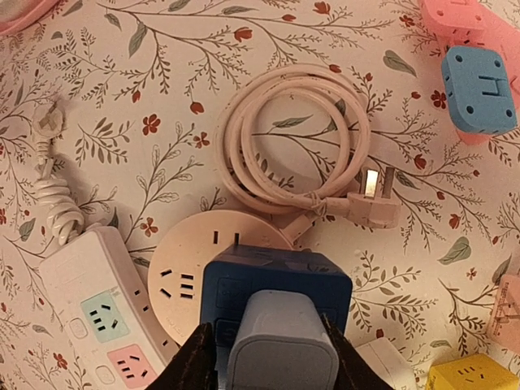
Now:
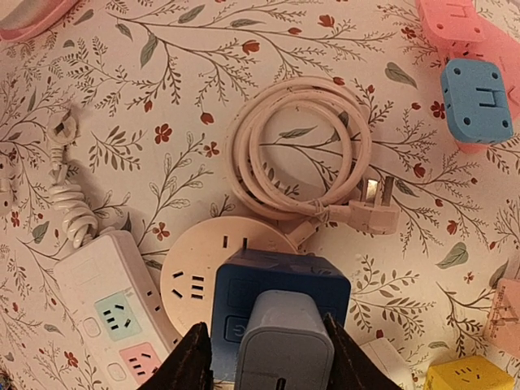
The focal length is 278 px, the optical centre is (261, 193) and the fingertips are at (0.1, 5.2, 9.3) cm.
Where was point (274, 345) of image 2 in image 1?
[268, 355]
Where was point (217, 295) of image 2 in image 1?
[205, 295]
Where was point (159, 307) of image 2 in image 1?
[147, 307]
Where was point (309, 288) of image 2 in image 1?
[307, 287]
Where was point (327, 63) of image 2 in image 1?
[323, 51]
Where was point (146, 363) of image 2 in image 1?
[135, 366]
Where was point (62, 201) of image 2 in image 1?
[47, 196]
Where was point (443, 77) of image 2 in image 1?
[444, 64]
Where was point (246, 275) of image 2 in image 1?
[237, 274]
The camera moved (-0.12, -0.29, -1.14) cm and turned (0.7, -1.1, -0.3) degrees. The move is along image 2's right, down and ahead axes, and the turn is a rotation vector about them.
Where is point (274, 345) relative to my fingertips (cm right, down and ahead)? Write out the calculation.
Same point in image 1: (268, 355)
Lens distortion: large, but it has little effect on this depth
Corrected for the turn = (268, 355) rotated by (-0.7, 1.1, 0.3) degrees = (273, 360)
Disparity in y = 360 - 345 = 15 px
Pixels from centre = 360 - 193 = 167 px
Depth = (focal length * move down - pixels from centre * move ahead) / disparity = (278 * (-0.29) - 167 * (-1.14)) / 15 = (-80.62 - (-190.38)) / 15 = 109.76 / 15 = 7.3 cm
Right of the camera ~ 0.4 cm
Down from the camera ~ 4.4 cm
Offset = (right, down, depth) - fingertips = (0.4, 4.4, 7.3) - (0.1, 5.2, 9.3) = (0.3, -0.8, -2.0) cm
Would the fingertips close on that exact spot? maybe
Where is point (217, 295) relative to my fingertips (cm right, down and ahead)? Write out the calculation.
Same point in image 1: (205, 295)
Lens distortion: small
Corrected for the turn = (205, 295) rotated by (-0.7, 1.1, 0.3) degrees = (210, 298)
Disparity in x = 210 - 217 = -7 px, too small to triangulate
Depth ~ 11.3 cm
Right of the camera ~ -1.9 cm
Down from the camera ~ 4.4 cm
Offset = (right, down, depth) - fingertips = (-1.9, 4.4, 11.3) - (0.1, 5.2, 9.3) = (-2.0, -0.8, 2.0) cm
Would the fingertips close on that exact spot? no
